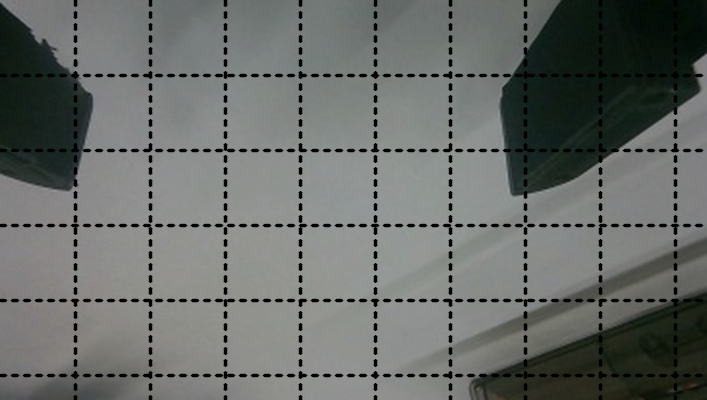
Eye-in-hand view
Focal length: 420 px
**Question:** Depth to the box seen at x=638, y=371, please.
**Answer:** ~212mm

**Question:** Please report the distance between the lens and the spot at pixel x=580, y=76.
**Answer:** ~68mm

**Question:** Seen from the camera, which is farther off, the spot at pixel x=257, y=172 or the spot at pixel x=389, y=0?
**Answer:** the spot at pixel x=257, y=172

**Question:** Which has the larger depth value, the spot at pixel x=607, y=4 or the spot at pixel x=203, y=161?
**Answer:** the spot at pixel x=203, y=161

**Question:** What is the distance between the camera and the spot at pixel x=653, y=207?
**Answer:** ~177mm

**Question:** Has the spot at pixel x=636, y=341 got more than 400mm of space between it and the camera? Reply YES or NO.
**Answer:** NO

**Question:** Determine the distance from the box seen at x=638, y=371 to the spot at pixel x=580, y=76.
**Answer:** ~205mm

